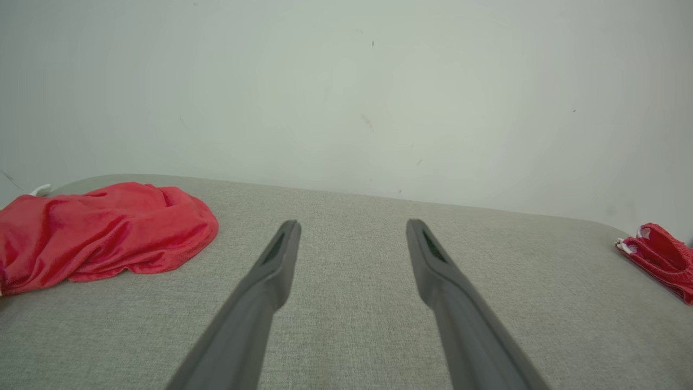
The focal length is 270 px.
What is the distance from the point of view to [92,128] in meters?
0.586

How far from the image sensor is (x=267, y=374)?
0.170 m

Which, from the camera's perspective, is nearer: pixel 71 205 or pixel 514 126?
pixel 71 205

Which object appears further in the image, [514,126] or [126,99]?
[514,126]

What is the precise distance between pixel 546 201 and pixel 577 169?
0.403 ft

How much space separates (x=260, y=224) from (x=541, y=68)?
723mm

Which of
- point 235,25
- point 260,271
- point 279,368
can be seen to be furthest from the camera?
point 235,25

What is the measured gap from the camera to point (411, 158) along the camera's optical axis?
69.4cm

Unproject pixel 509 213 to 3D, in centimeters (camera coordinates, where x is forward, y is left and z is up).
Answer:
(48.4, -30.2, -4.3)

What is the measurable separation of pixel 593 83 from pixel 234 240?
2.925 feet

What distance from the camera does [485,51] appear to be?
592 mm

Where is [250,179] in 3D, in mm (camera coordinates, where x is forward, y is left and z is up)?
(676, 234, 24)

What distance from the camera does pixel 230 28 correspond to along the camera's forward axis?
0.530m

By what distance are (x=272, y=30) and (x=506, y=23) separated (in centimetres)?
50.4

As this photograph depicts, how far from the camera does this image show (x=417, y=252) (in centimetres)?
8.8

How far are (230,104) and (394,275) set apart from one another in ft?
1.717

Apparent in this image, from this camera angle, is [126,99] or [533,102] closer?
[126,99]

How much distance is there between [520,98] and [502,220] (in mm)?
383

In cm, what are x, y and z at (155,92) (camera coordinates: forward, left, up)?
(56.7, 40.6, 20.9)

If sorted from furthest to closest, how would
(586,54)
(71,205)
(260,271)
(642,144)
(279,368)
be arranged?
(642,144), (586,54), (71,205), (279,368), (260,271)

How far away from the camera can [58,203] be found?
21.8 centimetres

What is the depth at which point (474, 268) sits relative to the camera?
29.8cm

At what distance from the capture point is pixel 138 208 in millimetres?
258
